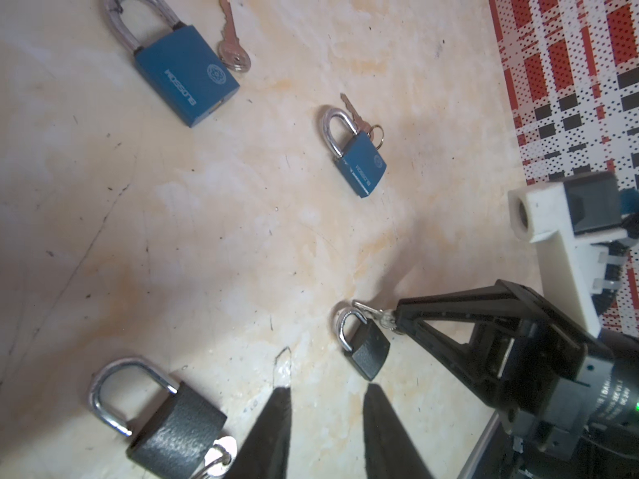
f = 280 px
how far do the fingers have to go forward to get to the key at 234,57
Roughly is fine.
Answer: 0.14 meters in the pointing direction.
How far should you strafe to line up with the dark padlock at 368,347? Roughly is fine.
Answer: 0.03 meters right, more or less.
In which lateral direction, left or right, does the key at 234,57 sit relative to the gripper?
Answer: left
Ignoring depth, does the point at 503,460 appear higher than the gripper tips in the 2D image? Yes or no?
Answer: No.
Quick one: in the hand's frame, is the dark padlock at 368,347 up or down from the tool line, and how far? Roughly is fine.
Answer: Shift 0.06 meters down.
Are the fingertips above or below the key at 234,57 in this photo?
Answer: In the photo, the fingertips are below the key at 234,57.
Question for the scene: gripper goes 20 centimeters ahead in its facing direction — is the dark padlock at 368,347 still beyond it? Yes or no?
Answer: no
